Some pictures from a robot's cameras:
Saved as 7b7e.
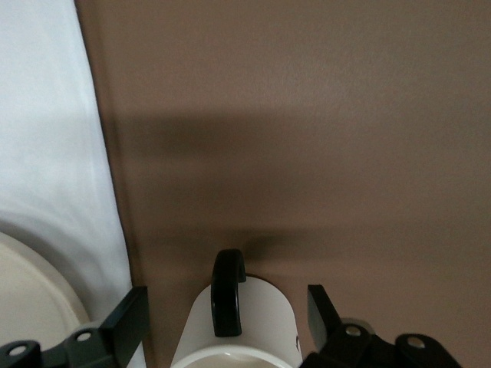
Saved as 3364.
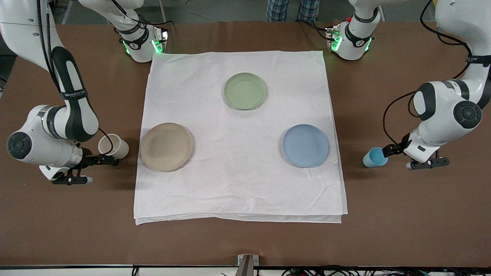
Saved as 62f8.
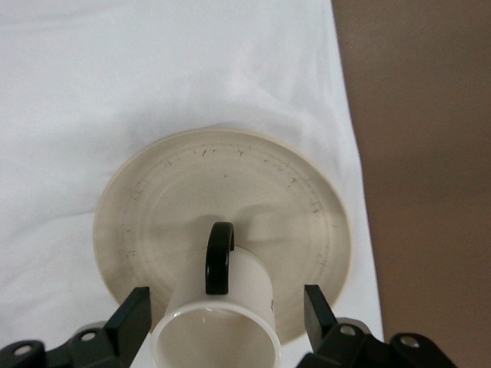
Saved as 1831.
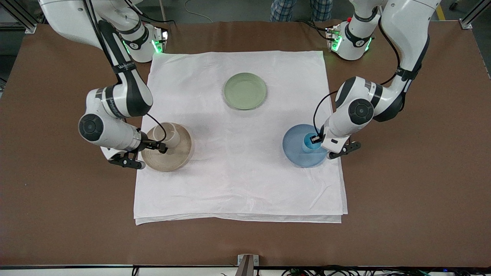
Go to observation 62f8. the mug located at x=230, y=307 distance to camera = 20.3 centimeters
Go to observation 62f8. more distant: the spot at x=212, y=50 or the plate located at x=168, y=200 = the plate located at x=168, y=200
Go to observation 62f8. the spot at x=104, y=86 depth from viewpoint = 24.9 centimeters
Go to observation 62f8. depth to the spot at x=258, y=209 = 27.2 centimeters
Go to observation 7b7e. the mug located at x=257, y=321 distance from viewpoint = 19.2 centimeters
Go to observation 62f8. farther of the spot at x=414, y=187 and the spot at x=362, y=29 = the spot at x=414, y=187
